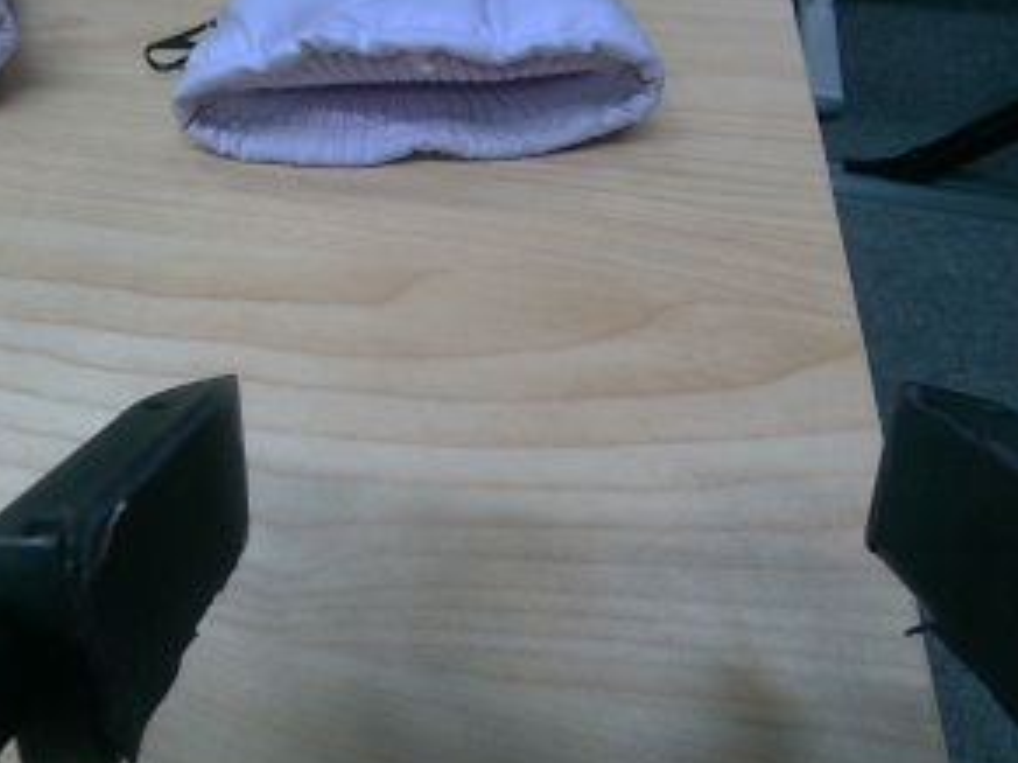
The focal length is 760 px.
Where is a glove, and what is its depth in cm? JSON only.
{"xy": [365, 64], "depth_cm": 17.5}
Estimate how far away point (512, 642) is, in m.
0.115
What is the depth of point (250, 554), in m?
0.123
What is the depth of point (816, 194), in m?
0.188
